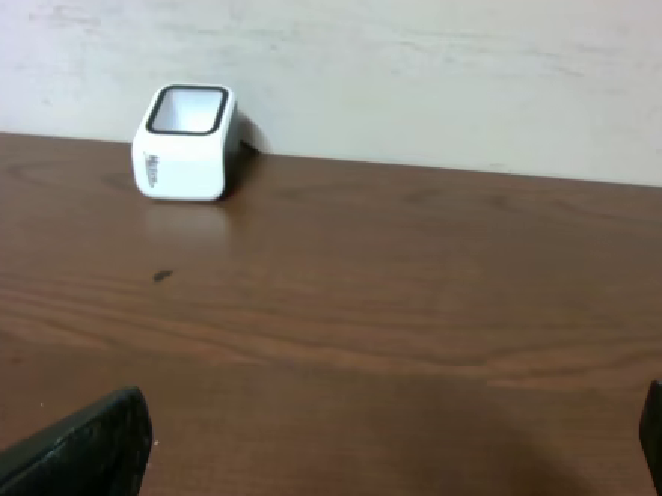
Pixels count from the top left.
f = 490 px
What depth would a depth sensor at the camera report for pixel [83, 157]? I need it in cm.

60.1

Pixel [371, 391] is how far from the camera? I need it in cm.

30.1

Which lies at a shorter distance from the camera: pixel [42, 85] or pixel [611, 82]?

pixel [611, 82]

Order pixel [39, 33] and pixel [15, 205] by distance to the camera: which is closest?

pixel [15, 205]

